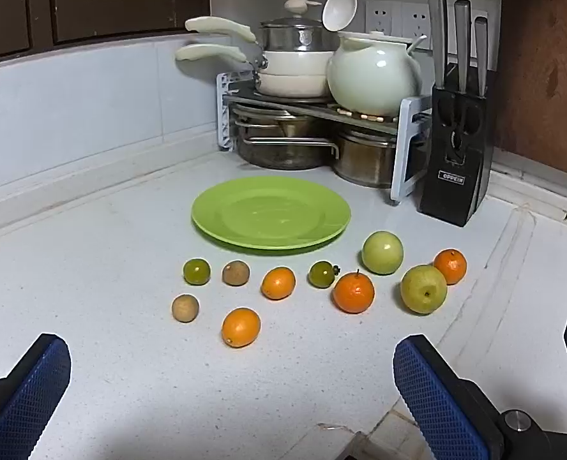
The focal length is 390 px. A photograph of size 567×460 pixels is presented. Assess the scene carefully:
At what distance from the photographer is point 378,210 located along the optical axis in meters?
0.60

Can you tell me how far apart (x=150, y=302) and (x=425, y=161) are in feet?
1.78

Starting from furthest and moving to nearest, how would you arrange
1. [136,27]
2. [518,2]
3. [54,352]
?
[136,27] → [518,2] → [54,352]

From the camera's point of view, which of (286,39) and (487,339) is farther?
(286,39)

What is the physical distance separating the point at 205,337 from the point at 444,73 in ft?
1.48

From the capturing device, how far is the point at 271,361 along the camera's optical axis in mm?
331

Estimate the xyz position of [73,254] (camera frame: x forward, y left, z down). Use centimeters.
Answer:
(45.9, 27.2, 3.3)

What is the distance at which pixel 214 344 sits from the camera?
346 millimetres

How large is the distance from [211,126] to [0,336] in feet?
1.99

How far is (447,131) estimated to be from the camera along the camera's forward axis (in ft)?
1.71

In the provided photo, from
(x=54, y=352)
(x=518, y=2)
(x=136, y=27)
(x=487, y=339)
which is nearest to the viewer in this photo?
(x=54, y=352)

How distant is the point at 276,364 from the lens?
1.078ft

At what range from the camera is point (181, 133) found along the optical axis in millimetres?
754

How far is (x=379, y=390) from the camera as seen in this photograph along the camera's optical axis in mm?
306

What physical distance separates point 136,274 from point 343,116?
1.291 feet

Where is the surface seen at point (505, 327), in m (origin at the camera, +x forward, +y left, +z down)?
(0.369, -0.244, 0.104)

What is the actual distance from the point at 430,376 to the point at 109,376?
29.4 centimetres

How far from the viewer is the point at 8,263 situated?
1.409 ft

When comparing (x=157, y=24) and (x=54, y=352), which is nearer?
(x=54, y=352)

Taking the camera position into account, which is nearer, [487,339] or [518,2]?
[487,339]

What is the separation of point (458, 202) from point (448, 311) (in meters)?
0.22

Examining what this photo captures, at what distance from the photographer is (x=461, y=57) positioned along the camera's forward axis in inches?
17.55

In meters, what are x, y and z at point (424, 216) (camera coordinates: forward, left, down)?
(0.589, -0.223, -0.020)
